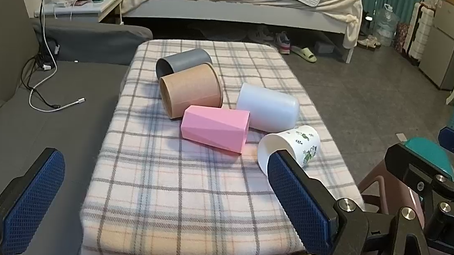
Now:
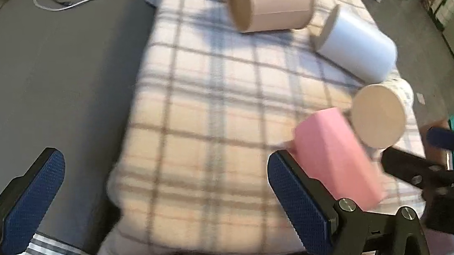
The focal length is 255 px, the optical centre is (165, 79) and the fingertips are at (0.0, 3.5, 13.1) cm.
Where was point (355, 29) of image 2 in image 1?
[257, 97]
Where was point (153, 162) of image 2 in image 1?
[103, 199]
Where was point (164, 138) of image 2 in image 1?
[111, 186]
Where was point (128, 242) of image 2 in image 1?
[88, 253]
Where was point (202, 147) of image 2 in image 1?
[136, 190]
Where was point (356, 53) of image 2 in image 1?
[262, 115]
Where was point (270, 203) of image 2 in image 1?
[184, 223]
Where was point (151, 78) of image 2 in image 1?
[106, 152]
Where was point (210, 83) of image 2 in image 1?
[144, 153]
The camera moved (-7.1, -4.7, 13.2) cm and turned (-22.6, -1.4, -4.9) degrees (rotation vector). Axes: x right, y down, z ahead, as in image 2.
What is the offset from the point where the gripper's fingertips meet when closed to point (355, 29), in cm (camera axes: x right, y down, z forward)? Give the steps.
Same point in image 1: (257, 97)
Lens distortion: too large to triangulate
Estimated depth ≈ 23.5 cm
Right of the camera ≈ 22.5 cm
Down from the camera ≈ -6.0 cm
From the fingertips = (right, down, depth) − fingertips = (22.5, -6.0, 23.5) − (0.0, 3.5, 13.1) = (22.5, -9.5, 10.4) cm
Would the fingertips close on that exact spot? no
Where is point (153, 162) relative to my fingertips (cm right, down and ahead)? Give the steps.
Same point in image 1: (103, 199)
Lens distortion: too large to triangulate
Estimated depth ≈ 20.6 cm
Right of the camera ≈ -1.0 cm
Down from the camera ≈ 7.0 cm
From the fingertips = (right, down, depth) − fingertips = (-1.0, 7.0, 20.6) − (0.0, 3.5, 13.1) = (-1.0, 3.5, 7.5) cm
Would the fingertips close on that exact spot? no
